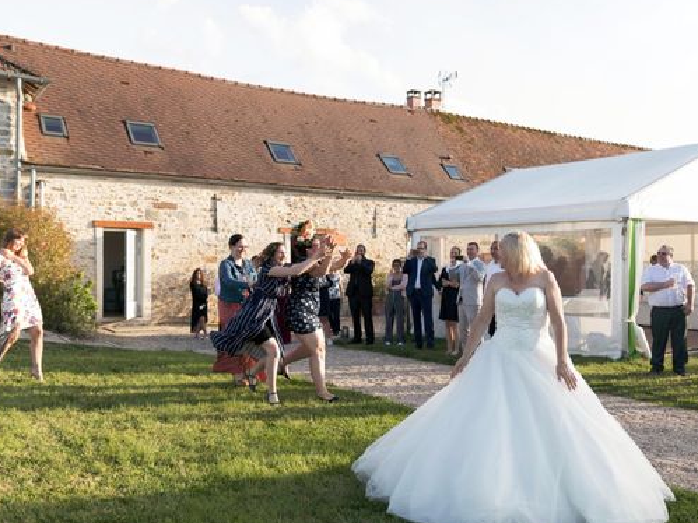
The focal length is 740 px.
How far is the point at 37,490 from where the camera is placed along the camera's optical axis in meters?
4.37

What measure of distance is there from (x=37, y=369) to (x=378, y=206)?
1246 centimetres

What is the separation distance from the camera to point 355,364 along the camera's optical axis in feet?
32.6

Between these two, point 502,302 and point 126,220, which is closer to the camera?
point 502,302

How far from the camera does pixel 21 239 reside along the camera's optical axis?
24.5 feet

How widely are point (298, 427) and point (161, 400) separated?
5.43ft

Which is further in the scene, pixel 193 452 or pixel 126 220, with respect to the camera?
pixel 126 220

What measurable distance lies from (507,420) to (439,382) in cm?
462

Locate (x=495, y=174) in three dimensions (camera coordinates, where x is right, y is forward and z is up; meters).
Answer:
(4.46, 22.33, 2.65)

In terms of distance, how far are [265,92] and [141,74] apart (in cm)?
346

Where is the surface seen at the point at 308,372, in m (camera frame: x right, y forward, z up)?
(-0.50, 9.00, -1.36)

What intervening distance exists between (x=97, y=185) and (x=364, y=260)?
6.65m

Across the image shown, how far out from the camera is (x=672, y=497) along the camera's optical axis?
4.15m

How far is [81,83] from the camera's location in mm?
17483

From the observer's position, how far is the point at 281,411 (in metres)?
6.52

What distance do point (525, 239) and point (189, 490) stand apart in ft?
8.20

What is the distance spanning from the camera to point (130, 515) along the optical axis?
3.96 metres

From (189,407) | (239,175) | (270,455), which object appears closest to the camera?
(270,455)

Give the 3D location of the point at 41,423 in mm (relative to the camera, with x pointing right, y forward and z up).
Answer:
(-2467, 5924, -1296)

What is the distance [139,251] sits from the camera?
1630cm

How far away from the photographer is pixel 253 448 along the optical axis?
5.30 metres

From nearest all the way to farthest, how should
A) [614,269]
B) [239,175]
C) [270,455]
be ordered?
[270,455] → [614,269] → [239,175]

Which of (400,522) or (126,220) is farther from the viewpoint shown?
(126,220)
